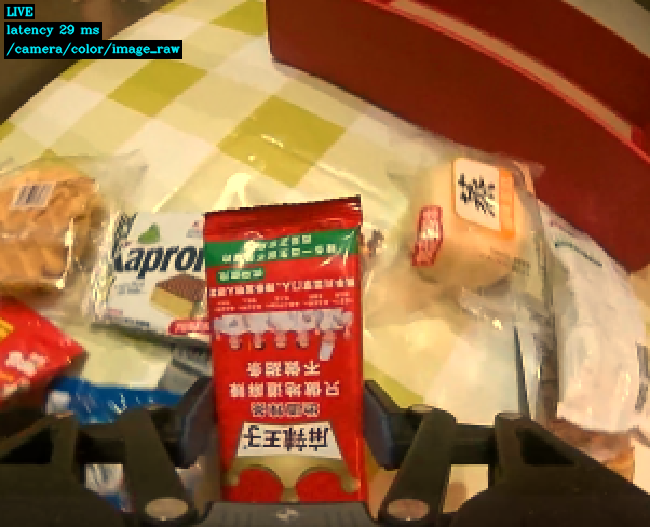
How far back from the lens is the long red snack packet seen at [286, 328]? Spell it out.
thirteen centimetres

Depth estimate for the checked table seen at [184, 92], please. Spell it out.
twenty-five centimetres

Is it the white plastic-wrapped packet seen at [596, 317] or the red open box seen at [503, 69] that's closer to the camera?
the white plastic-wrapped packet

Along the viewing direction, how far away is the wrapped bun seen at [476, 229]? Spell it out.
sixteen centimetres

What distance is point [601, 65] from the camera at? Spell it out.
twenty-six centimetres

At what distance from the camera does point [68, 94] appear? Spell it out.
twenty-five centimetres

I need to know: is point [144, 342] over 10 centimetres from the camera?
yes

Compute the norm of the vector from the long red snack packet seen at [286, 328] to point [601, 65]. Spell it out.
thirty-four centimetres

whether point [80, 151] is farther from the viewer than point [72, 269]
yes

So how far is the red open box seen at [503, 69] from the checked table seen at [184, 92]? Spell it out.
twenty centimetres

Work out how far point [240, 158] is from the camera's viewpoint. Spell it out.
twenty-two centimetres

